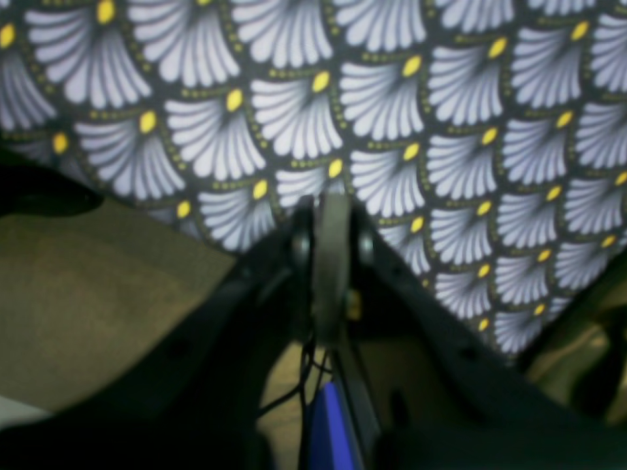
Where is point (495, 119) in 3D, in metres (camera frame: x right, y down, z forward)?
(0.060, -0.038, 0.116)

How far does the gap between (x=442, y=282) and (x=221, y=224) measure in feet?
0.28

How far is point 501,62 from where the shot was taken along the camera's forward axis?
4.33 inches

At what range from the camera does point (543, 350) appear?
6.09 inches

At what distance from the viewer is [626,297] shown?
14.1cm

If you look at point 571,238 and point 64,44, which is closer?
point 64,44

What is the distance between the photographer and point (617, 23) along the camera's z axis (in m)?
0.11

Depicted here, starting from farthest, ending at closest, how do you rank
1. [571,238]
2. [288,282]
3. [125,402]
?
[571,238] > [288,282] > [125,402]

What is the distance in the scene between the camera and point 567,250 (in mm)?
138

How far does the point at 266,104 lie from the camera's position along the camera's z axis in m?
0.11

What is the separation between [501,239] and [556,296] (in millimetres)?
41

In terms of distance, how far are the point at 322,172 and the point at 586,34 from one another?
0.09m

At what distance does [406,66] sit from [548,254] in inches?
3.64

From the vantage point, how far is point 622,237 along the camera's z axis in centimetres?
13.7

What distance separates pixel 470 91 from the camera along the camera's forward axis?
11.2cm

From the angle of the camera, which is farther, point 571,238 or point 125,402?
point 571,238

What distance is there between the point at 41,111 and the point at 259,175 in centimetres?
6.5

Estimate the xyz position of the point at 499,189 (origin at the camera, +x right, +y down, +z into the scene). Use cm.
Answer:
(6.7, -1.6, 12.6)

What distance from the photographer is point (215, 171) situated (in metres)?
0.12

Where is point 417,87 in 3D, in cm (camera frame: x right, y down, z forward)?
(3.2, -4.6, 11.1)

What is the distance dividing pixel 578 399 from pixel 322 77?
172 millimetres

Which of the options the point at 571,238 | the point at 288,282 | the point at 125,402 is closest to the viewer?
the point at 125,402

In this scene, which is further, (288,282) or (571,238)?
(571,238)
